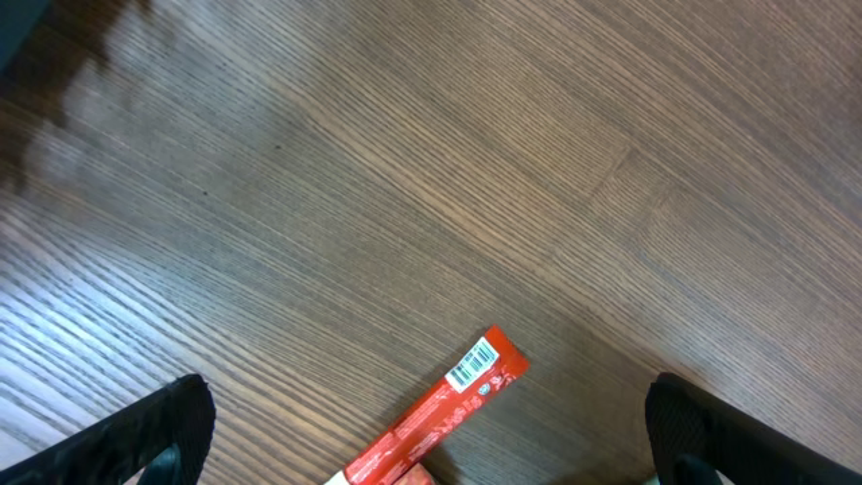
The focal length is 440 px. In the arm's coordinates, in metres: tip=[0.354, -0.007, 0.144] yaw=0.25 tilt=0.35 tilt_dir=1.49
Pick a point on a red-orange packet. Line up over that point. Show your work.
Red-orange packet: pixel (492, 364)
Spot straight below the gripper: (400, 268)
Gap right in the picture: about 0.053 m
Gap up in the picture: about -0.057 m
Picture right, in the arm's axes = (cos(yaw), sin(yaw)) = (cos(0.25), sin(0.25)) = (0.969, 0.247)
Picture up, in the arm's axes = (-sin(yaw), cos(yaw)) = (-0.247, 0.969)
Move = gap right * picture right + gap up * picture up = 0.053 * (0.969, 0.247) + (-0.057) * (-0.247, 0.969) = (0.065, -0.042) m
Target = tip + move = (0.354, -0.007) + (0.065, -0.042) = (0.419, -0.049) m
Length of the move = sqrt(0.065^2 + (-0.042)^2) = 0.077 m
Lined up to begin with (within 0.02 m)? 0.077 >= 0.02, so no
